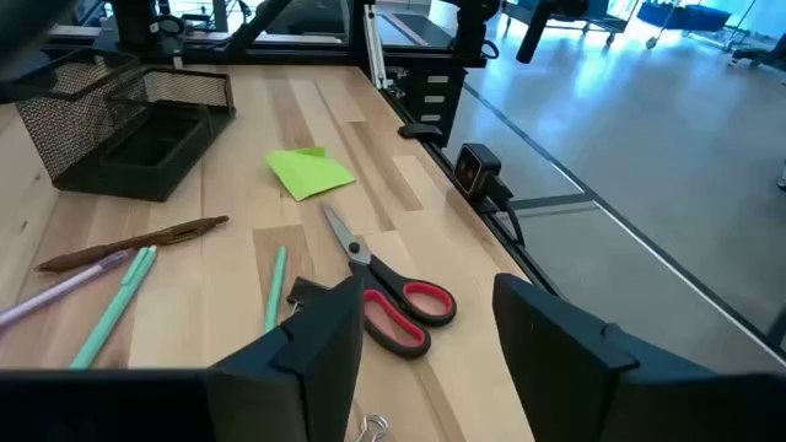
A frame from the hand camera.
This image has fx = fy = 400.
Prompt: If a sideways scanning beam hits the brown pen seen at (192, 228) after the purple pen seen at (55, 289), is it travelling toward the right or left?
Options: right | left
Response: right

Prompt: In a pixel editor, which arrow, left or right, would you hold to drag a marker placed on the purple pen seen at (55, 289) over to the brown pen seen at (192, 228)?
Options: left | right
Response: right

